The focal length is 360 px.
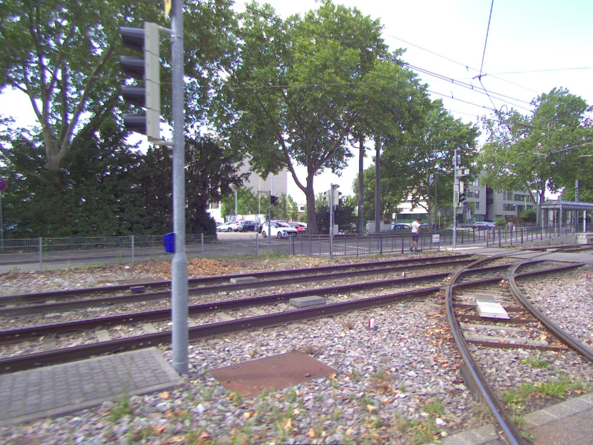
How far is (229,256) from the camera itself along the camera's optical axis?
593 inches

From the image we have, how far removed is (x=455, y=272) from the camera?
10.8m

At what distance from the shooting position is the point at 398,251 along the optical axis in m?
16.4

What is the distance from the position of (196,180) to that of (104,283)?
14.5m

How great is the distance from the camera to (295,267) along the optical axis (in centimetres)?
1191

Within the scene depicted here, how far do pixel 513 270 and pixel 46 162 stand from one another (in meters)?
21.4

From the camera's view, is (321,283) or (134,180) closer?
(321,283)

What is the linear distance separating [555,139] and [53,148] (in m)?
52.3

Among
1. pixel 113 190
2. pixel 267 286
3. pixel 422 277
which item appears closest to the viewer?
pixel 267 286

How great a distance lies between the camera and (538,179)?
46593 mm

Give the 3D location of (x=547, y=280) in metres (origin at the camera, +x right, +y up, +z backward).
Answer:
(6.61, -1.45, -9.28)

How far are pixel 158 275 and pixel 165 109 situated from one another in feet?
27.7

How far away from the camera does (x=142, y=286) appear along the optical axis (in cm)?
922

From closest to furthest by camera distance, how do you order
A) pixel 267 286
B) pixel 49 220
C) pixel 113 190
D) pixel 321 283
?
pixel 321 283 < pixel 267 286 < pixel 49 220 < pixel 113 190

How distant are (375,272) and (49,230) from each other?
17.1 metres

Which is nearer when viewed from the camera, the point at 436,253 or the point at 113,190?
the point at 436,253

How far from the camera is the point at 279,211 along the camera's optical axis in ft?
246

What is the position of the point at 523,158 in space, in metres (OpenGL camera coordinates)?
(29.84, 8.11, -46.63)

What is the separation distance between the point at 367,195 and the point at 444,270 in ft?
134

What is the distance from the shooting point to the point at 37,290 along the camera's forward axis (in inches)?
355

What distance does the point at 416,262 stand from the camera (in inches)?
516

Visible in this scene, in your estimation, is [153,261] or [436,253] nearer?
[153,261]

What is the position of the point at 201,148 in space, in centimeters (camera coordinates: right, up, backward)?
(-590, 445, -2315)
